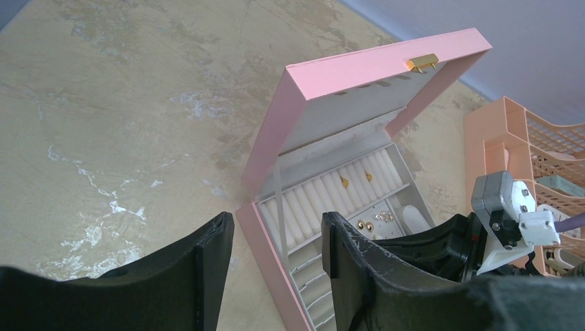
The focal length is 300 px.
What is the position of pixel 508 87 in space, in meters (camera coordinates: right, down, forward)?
(0.506, -0.193, 0.703)

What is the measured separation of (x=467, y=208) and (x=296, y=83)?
53.0 cm

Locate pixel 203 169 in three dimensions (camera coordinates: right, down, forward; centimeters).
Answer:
(-12.0, 0.2, 38.3)

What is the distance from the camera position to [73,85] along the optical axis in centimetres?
34.6

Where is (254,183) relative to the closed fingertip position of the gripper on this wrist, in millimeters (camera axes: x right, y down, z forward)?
(-36, -9, 157)

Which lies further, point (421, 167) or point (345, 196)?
point (421, 167)

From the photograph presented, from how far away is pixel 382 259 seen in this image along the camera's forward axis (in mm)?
87

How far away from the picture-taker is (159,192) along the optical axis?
354mm

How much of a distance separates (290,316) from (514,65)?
698 millimetres

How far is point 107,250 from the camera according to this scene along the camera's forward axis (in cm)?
31.6

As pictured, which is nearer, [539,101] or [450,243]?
[450,243]

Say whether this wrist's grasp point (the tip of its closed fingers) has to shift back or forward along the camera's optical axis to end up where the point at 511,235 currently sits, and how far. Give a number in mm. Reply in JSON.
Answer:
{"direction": "forward", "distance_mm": 62}

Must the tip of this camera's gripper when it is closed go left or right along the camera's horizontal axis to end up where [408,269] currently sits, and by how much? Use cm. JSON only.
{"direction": "right", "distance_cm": 3.8}

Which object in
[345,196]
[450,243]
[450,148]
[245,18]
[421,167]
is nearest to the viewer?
[450,243]

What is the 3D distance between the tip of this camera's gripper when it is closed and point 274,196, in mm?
190

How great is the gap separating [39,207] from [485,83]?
0.86m

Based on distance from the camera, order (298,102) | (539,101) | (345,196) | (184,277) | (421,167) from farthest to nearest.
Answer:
(539,101), (421,167), (345,196), (298,102), (184,277)

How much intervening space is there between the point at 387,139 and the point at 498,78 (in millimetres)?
464

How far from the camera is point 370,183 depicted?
40.3 centimetres

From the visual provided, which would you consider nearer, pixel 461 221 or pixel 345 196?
pixel 461 221

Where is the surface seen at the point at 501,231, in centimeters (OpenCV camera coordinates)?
(14.8, 4.6, 21.2)

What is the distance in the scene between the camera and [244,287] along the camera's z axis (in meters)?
0.36

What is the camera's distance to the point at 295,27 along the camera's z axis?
1.696ft

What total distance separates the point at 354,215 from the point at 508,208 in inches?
7.06

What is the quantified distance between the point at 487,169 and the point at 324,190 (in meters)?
0.40

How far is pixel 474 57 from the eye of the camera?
0.29 metres

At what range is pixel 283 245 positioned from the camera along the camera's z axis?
32.3cm
